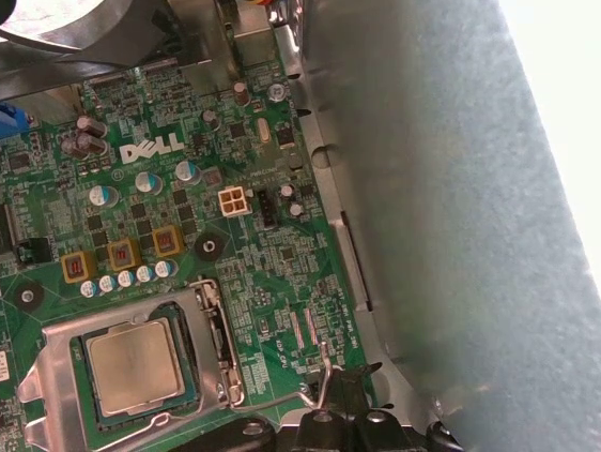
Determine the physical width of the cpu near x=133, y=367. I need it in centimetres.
My estimate is 3.3 centimetres.
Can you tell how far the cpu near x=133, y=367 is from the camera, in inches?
6.4 inches, roughly.
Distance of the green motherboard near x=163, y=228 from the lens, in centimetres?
Approximately 16.7 centimetres.
